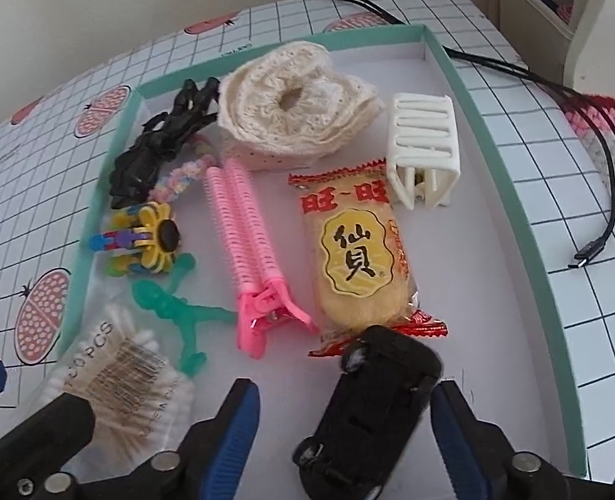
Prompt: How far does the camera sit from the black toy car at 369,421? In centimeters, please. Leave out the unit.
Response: 12.3

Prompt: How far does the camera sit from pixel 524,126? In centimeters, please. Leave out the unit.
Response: 21.4

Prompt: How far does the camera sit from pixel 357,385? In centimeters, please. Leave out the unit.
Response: 12.9

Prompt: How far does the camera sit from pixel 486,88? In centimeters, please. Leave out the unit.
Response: 23.8

